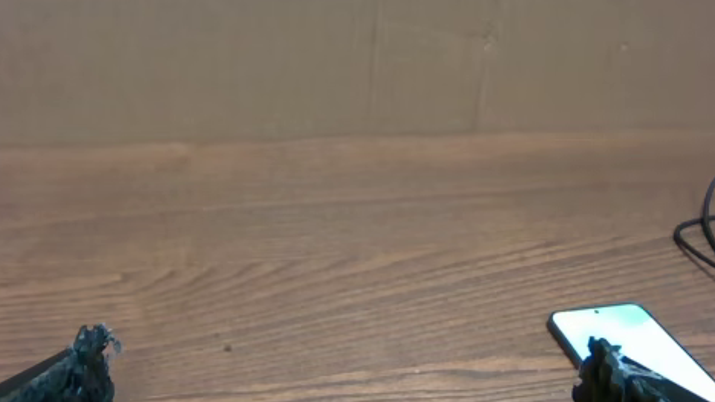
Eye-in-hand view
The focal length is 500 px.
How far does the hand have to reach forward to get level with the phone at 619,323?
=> 7.9 inches.
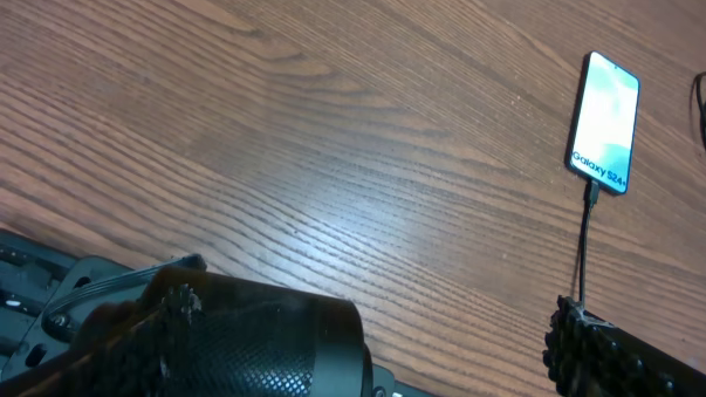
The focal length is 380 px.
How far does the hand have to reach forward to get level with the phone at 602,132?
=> 12.4 inches.
